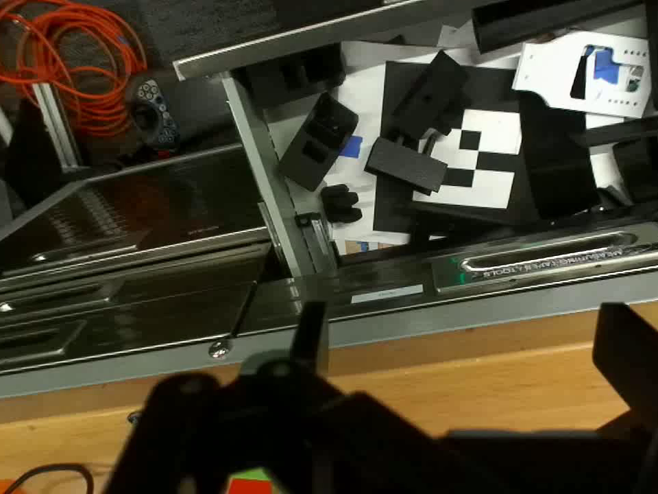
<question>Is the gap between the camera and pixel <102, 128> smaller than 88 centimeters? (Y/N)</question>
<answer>N</answer>
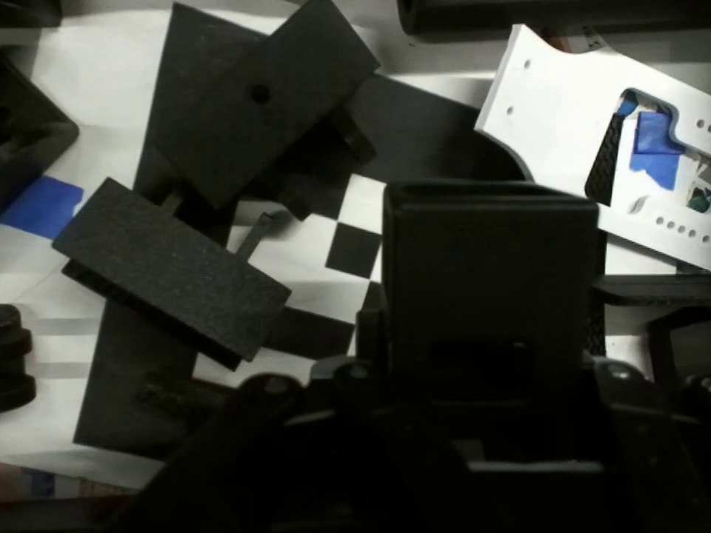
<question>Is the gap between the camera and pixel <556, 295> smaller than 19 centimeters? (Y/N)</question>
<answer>Y</answer>
